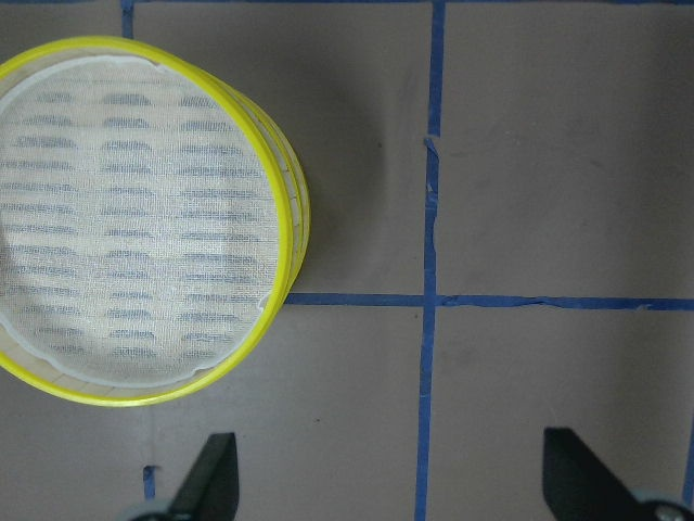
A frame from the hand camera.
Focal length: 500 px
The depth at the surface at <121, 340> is 344 mm.
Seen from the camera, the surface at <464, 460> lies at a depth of 448 mm.
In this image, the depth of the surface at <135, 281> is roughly 337 mm.
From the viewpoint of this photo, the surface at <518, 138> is 400 mm away.
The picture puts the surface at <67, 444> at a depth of 457 mm.
